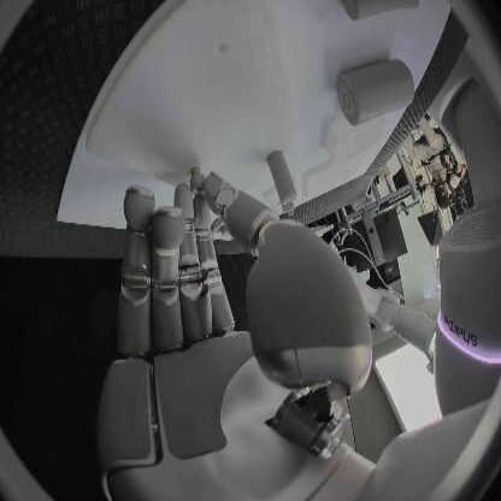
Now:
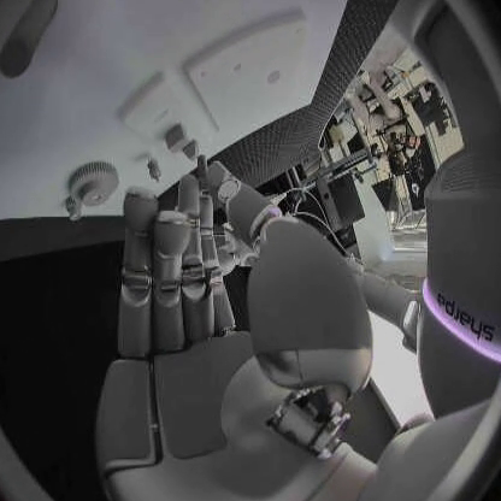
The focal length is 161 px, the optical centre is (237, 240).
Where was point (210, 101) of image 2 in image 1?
[309, 184]
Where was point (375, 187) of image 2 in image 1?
[420, 219]
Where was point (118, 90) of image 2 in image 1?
[272, 181]
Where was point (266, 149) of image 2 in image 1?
[328, 200]
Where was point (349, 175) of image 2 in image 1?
[395, 209]
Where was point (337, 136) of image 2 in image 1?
[384, 172]
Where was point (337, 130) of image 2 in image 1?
[384, 167]
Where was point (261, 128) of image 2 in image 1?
[329, 190]
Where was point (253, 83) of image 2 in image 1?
[333, 174]
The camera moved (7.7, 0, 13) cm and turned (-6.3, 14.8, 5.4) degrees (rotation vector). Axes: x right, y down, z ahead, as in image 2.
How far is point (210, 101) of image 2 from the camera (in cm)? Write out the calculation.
Match in image 1: (309, 184)
Lens distortion: too large to triangulate
Estimated depth ≈ 14.5 cm
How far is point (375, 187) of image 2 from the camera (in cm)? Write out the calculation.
Match in image 1: (420, 219)
Lens distortion: too large to triangulate
Estimated depth ≈ 246.0 cm
